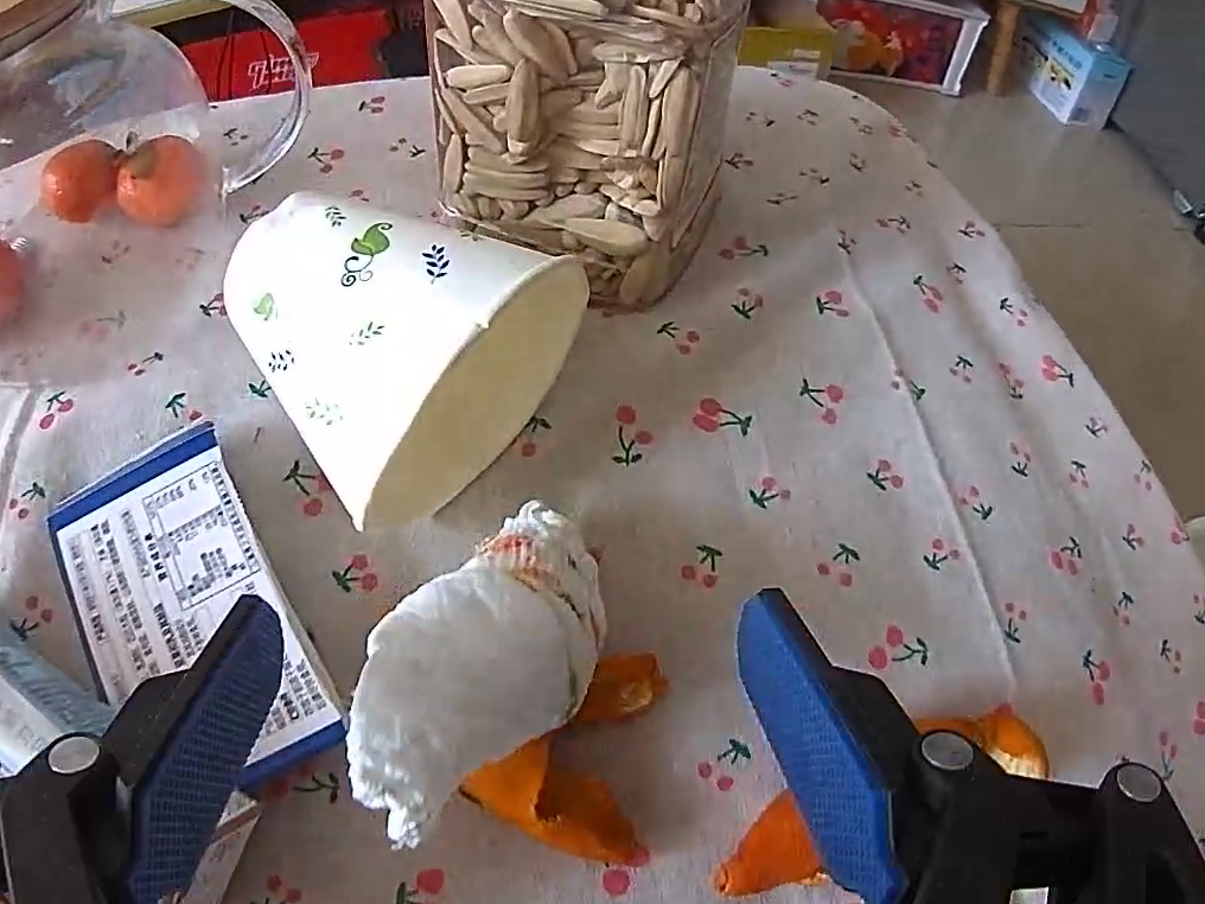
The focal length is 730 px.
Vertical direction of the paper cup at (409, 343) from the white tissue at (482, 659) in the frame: up
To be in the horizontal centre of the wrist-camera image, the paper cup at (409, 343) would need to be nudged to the right.
